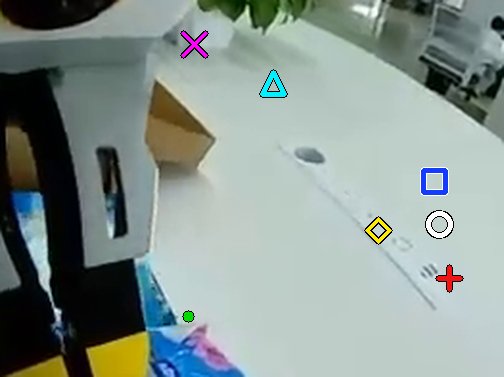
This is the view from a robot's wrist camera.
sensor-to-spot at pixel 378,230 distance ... 16.4 inches
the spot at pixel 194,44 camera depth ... 31.8 inches
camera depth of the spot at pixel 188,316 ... 11.3 inches
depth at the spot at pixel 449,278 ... 14.9 inches
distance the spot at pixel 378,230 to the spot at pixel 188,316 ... 9.1 inches
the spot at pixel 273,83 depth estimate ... 28.1 inches
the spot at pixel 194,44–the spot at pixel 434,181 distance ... 21.3 inches
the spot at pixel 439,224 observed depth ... 17.8 inches
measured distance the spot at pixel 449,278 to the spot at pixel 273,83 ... 18.3 inches
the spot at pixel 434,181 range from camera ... 21.3 inches
